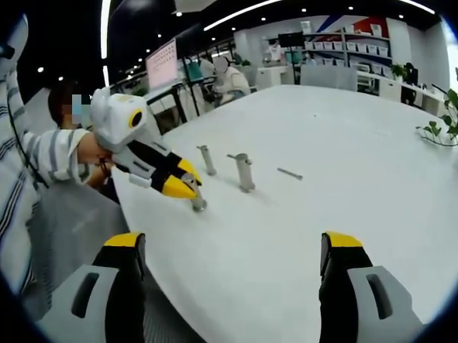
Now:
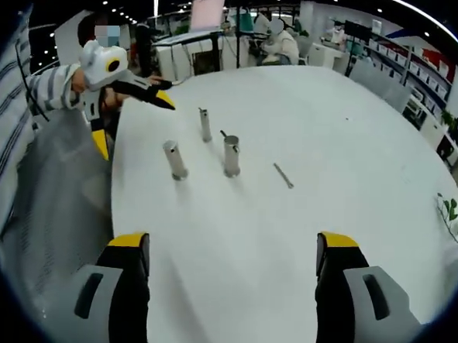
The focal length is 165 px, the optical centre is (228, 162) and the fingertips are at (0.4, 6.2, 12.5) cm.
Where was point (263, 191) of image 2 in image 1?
[281, 191]
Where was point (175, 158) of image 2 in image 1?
[195, 189]
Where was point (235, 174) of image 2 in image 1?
[251, 189]
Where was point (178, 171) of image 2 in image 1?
[197, 203]
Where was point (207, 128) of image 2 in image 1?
[210, 163]
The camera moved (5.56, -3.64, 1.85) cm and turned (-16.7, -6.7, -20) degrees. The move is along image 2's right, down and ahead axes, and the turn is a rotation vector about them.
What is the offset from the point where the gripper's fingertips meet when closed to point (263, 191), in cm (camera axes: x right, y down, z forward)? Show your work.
Same point in image 1: (281, 191)
Lens distortion: small
Without the rotation = (281, 191) rotated by (16.7, 6.7, 20) degrees = (296, 164)
Parallax in x = 296 − 263 = 33 px
Pixels from centre = 296 − 228 = 68 px
Depth = (focal length × move right − pixels from centre × move ahead) ÷ parallax = (165 × 5.56 − 68 × 1.85) ÷ 33 = (917.4 − 125.8) ÷ 33 = 791.6 ÷ 33 = 24.0 cm
Right of the camera ≈ 5.3 cm
Down from the camera ≈ 4.3 cm
Offset = (right, down, depth) − fingertips = (5.3, 4.3, 24.0) − (0.4, 6.2, 12.5) = (4.9, -1.9, 11.5) cm
Would the fingertips close on that exact spot? no
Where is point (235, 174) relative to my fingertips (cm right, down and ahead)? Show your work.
Same point in image 1: (251, 189)
Lens distortion: small
Without the rotation = (251, 189) rotated by (16.7, 6.7, 20) degrees = (268, 151)
Parallax in x = 268 − 235 = 33 px
Pixels from centre = 268 − 228 = 40 px
Depth = (focal length × move right − pixels from centre × move ahead) ÷ parallax = (165 × 5.56 − 40 × 1.85) ÷ 33 = (917.4 − 74) ÷ 33 = 843.4 ÷ 33 = 25.6 cm
Right of the camera = (x − centre x) × depth ÷ focal length = (235 − 228) × 25.6 ÷ 165 = 1.1 cm
Down from the camera = (y − centre y) × depth ÷ focal length = (174 − 162) × 25.6 ÷ 165 = 1.9 cm
Offset = (right, down, depth) − fingertips = (1.1, 1.9, 25.6) − (0.4, 6.2, 12.5) = (0.7, -4.3, 13.1) cm
Would the fingertips close on that exact spot? no
